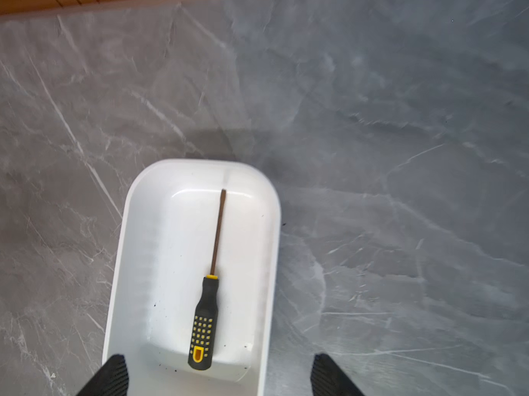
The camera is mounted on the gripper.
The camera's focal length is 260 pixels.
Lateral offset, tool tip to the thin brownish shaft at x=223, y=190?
left by 0.007 m

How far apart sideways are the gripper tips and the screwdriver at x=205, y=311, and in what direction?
left by 0.025 m

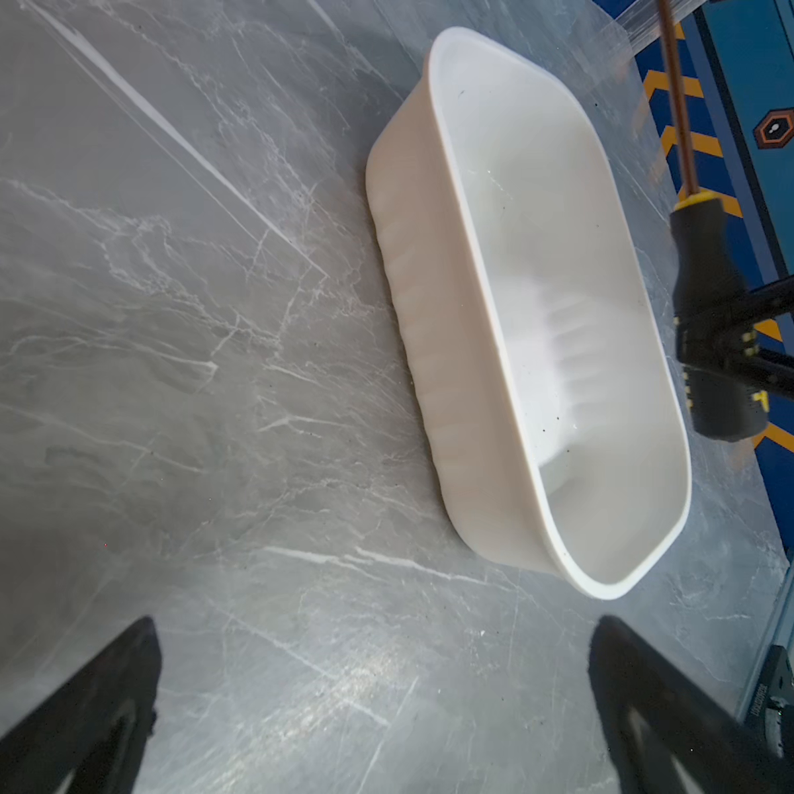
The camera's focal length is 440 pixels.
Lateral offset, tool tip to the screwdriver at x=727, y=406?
right by 0.145 m

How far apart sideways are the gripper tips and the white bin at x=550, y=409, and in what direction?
right by 0.107 m

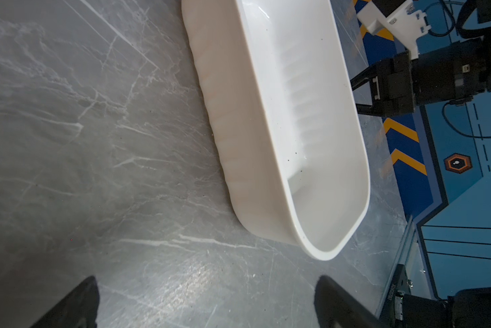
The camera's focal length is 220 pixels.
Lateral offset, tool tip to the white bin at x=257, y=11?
right by 0.050 m

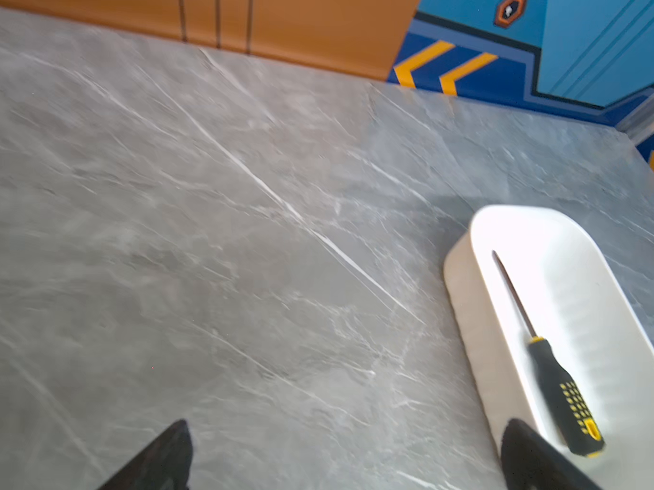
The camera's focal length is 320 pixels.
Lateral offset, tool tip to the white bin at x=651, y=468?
right by 0.258 m

